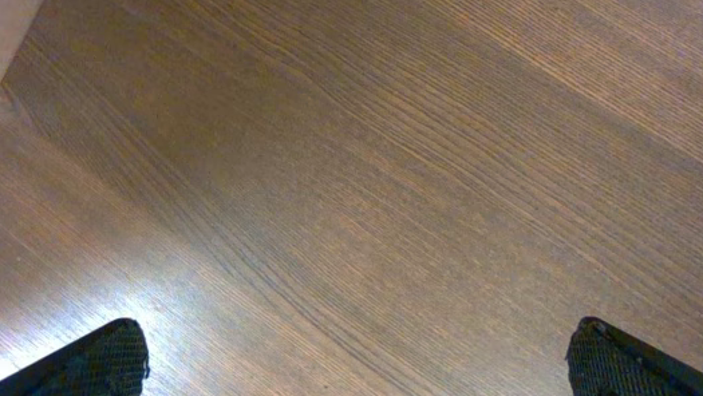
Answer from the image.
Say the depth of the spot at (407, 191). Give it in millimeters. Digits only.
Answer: 347
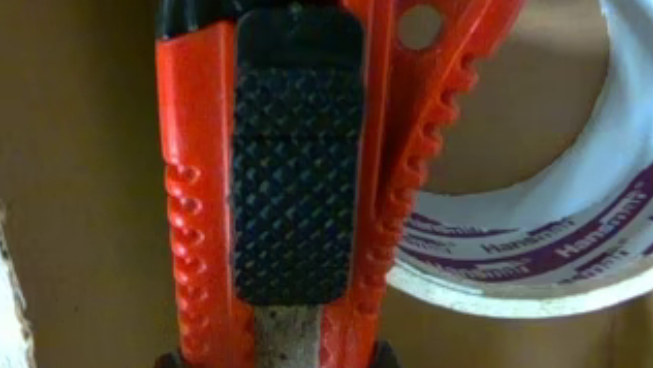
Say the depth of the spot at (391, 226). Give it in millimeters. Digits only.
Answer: 76
